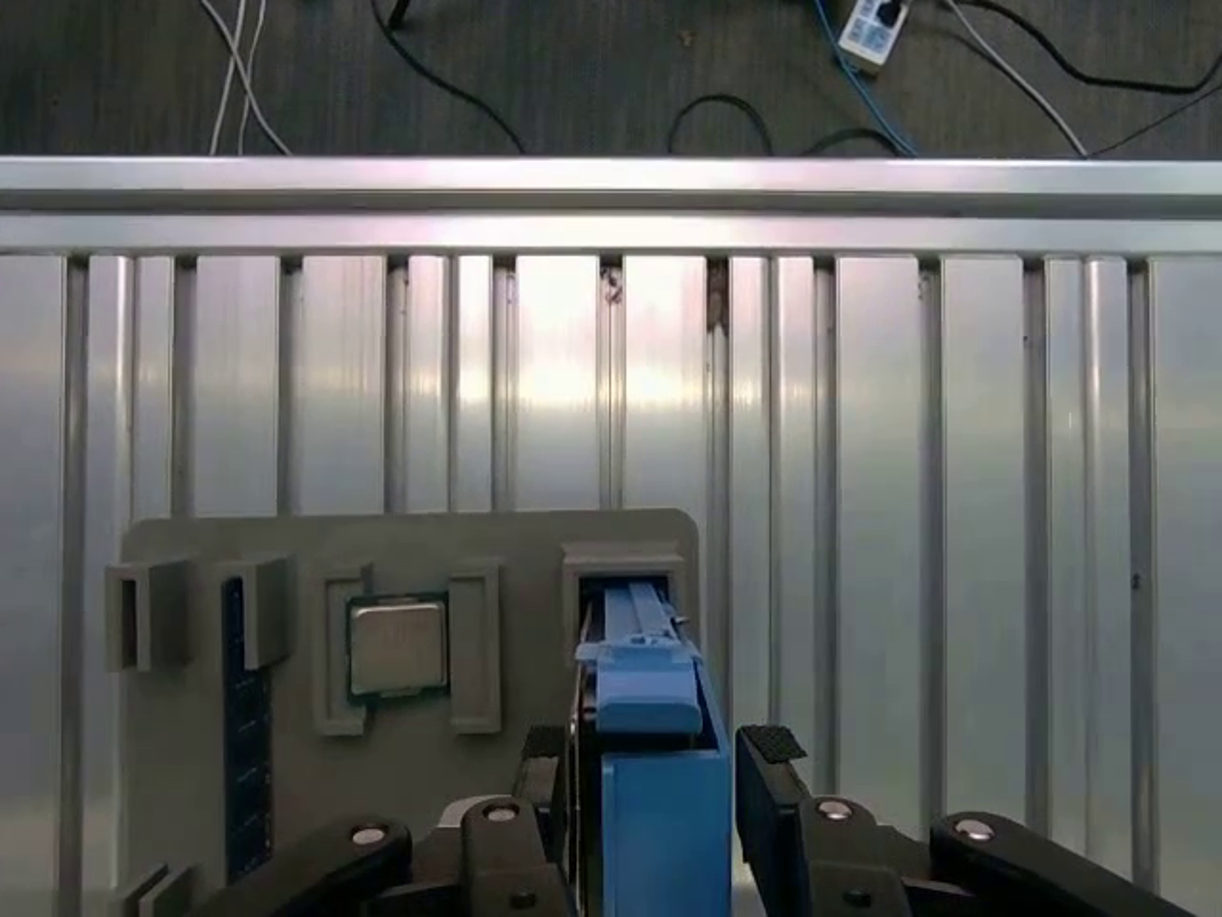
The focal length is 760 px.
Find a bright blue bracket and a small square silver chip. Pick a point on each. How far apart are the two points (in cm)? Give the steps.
Bright blue bracket: pixel (642, 663), depth ≈ 13.8 cm
Small square silver chip: pixel (396, 635), depth ≈ 26.0 cm
Difference across the image ≈ 8.2 cm
Depth difference = 26.0 - 13.8 = 12.2 cm
Total distance = √(difference across the image² + depth difference²) = √(8.2² + 12.2²) = 14.7 cm
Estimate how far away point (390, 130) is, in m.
1.14
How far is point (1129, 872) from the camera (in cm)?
28.1
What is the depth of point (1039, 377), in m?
0.29
